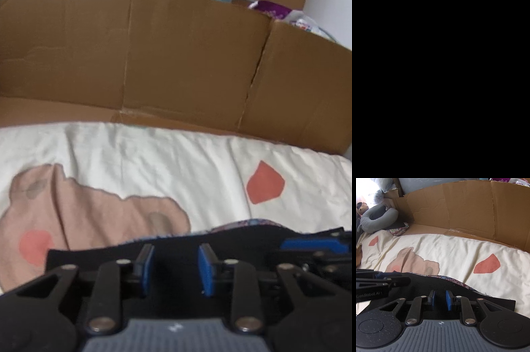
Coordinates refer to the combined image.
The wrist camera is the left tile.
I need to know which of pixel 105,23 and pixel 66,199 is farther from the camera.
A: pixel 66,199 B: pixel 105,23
B
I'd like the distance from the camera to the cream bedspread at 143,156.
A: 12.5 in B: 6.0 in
A
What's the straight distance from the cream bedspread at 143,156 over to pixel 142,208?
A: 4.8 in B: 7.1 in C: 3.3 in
C
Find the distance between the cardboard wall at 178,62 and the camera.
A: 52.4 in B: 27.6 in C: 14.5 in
C
